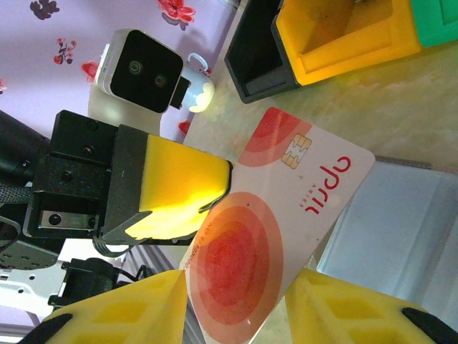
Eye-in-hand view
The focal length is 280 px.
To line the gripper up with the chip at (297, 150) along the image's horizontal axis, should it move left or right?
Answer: Right
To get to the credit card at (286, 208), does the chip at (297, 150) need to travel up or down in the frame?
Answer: Down
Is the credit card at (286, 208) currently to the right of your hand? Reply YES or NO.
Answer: YES
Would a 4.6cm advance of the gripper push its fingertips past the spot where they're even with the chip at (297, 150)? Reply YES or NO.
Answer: YES
